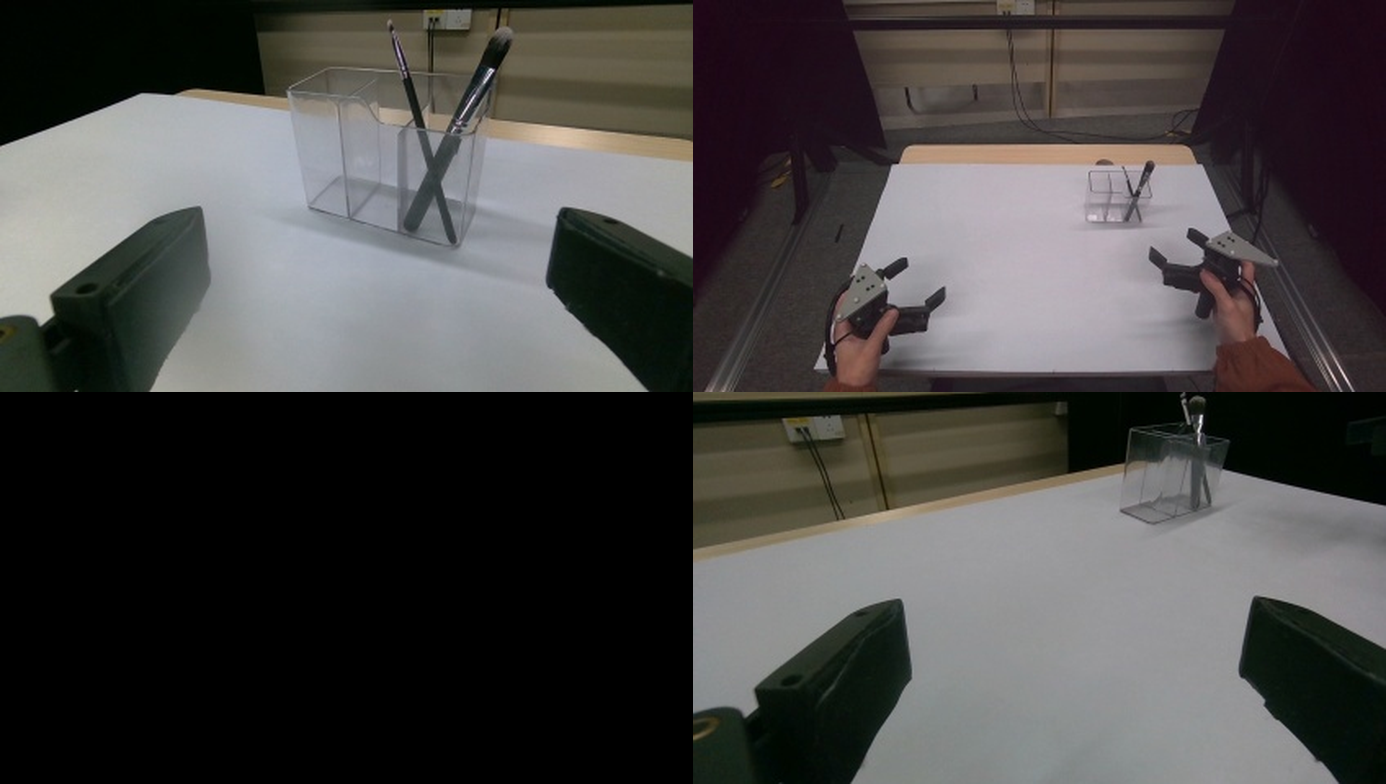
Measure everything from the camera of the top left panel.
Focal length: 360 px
Question: Next, the distance between the thin brush located at (419, 122) and the spot at pixel (89, 345). Give it in cm. Roughly is fine.
Answer: About 20 cm

Question: camera to the thin brush located at (419, 122) distance pls
Give it in cm. Roughly is fine.
Answer: About 23 cm

Question: How far apart are the spot at pixel (270, 283) and the spot at pixel (643, 130) in real space, point to point (cm)? Roughly is fine.
Answer: About 156 cm

Question: Which one is more in the foreground, the spot at pixel (643, 130) or the spot at pixel (572, 377)?
Answer: The spot at pixel (572, 377)

Question: The spot at pixel (25, 151) farther than the spot at pixel (237, 276) by (cm)? Roughly is fine.
Answer: About 21 cm

Question: How much larger is the depth of the spot at pixel (270, 283) than that of the spot at pixel (89, 345) (cm)? Roughly is fine.
Answer: About 17 cm

